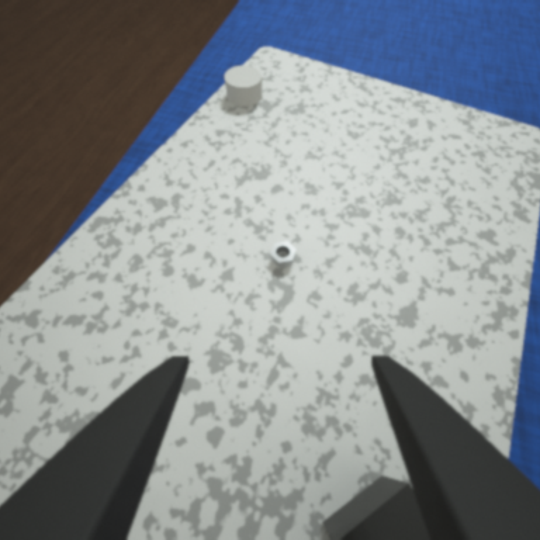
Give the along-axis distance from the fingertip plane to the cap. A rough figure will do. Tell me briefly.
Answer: Looks like 24 cm.
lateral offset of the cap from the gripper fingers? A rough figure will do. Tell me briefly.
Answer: Something like 4 cm to the left.
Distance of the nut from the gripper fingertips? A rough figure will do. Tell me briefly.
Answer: Roughly 12 cm.
